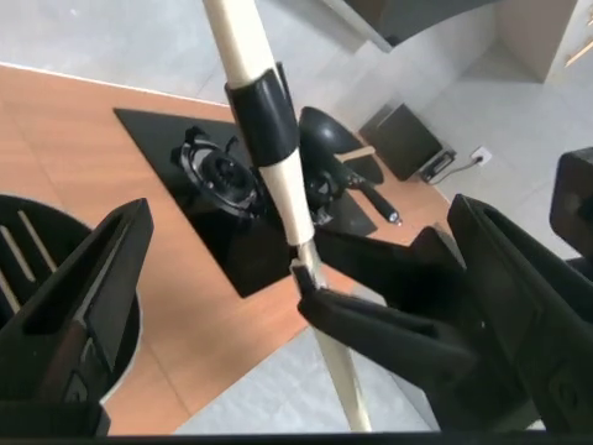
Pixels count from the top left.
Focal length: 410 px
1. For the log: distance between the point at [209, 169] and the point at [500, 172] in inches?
As the crow flies, the point at [209, 169] to the point at [500, 172] is 54.9 inches.
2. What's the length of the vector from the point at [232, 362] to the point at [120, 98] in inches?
The straight-line distance between the point at [232, 362] and the point at [120, 98] is 21.4 inches.
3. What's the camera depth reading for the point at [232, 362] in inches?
The distance from the camera to the point at [232, 362] is 21.3 inches.
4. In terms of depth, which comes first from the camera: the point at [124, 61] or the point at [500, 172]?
From the camera's viewpoint, the closer of the point at [124, 61] and the point at [500, 172] is the point at [124, 61].
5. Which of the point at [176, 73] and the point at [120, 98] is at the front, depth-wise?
Depth-wise, of the point at [176, 73] and the point at [120, 98], the nearer is the point at [120, 98].
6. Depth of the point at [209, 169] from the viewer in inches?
The point at [209, 169] is at a depth of 30.6 inches.
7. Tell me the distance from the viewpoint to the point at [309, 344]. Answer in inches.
The distance from the camera to the point at [309, 344] comes out to 78.1 inches.
